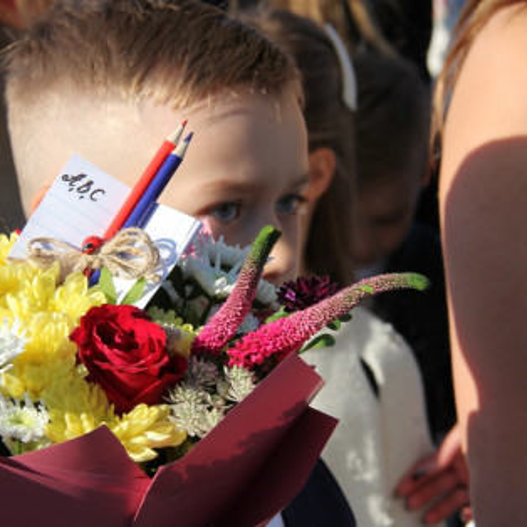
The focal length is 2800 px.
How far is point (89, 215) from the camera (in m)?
1.828
